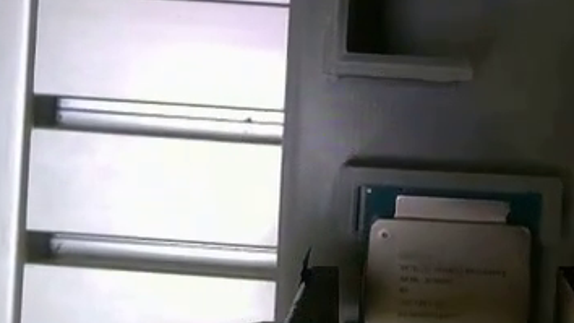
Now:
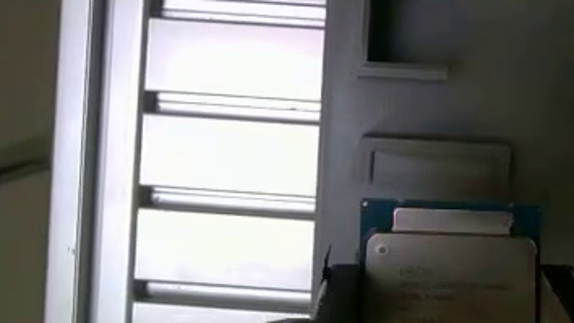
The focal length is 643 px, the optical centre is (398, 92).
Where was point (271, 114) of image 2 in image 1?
[216, 129]
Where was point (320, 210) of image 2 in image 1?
[284, 269]
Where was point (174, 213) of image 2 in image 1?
[79, 270]
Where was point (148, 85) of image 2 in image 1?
[39, 87]
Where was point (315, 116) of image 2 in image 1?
[277, 131]
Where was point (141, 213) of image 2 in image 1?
[30, 270]
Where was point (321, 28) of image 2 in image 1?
[286, 6]
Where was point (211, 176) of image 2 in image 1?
[130, 217]
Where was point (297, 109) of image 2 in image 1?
[253, 121]
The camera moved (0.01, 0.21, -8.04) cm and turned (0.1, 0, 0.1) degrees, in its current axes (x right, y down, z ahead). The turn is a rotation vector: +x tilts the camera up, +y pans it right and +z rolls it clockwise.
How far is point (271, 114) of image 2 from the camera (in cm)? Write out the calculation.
In image 1: (216, 129)
Lens distortion: small
With the camera's turn undone = (216, 129) rotated by (-0.1, 0, -0.1) degrees = (216, 130)
Shift in x = 216 - 271 = -55 px
Pixels from centre = 216 - 398 = -182 px
Depth = (focal length * move right - pixels from centre * move ahead) / shift = (643 * 0.01 - (-182) * (-8.04)) / (-55) = (6.43 - 1463.28) / (-55) = -1456.85 / (-55) = 26.5 cm
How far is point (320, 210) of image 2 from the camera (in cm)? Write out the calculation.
In image 1: (284, 269)
Lens distortion: small
With the camera's turn undone = (284, 269) rotated by (-0.1, 0, -0.1) degrees = (284, 270)
Shift in y = 270 - 210 = 60 px
Pixels from centre = 270 - 92 = 178 px
Depth = (focal length * move down - pixels from centre * move ahead) / shift = (643 * 0.21 - 178 * (-8.04)) / 60 = (135.03 - (-1431.12)) / 60 = 1566.15 / 60 = 26.1 cm
